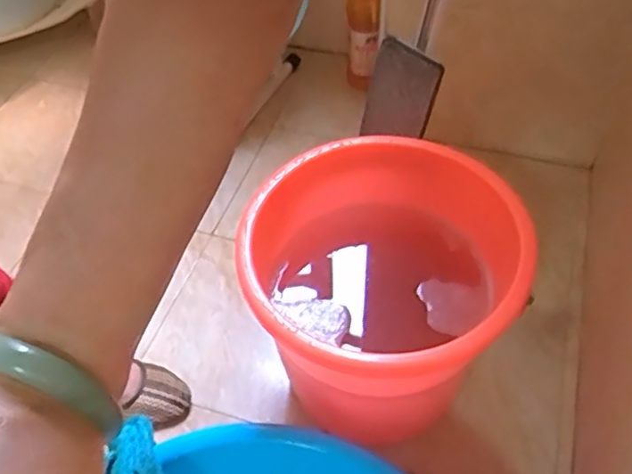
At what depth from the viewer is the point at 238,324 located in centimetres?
94.8

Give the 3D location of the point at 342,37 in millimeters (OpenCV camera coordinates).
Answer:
(56, -414, 1265)

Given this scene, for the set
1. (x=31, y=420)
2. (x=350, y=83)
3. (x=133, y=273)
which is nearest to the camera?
(x=31, y=420)

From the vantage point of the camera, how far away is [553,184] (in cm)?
108.3

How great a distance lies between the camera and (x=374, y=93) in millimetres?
881

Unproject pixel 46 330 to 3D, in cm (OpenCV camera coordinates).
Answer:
(-9.5, 3.3, 21.4)

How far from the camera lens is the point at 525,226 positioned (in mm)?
688

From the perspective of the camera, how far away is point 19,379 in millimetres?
204

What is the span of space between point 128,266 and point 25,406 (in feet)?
0.186

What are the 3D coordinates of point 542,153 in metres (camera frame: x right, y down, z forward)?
(0.419, -0.154, 1.134)

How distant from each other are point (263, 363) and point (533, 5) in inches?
27.19

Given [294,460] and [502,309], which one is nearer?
[502,309]

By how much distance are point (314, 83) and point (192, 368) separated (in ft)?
2.167

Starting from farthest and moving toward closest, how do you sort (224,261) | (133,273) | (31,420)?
(224,261)
(133,273)
(31,420)

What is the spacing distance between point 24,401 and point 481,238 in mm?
609

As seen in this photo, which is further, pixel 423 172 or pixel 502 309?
pixel 423 172

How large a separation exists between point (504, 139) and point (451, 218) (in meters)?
0.461

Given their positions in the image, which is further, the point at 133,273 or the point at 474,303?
the point at 474,303

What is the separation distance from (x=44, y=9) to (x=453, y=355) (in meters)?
1.268

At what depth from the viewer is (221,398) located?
2.890 feet

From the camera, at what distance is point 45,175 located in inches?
45.21

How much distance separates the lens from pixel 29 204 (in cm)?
112.9

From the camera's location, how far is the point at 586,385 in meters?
0.864
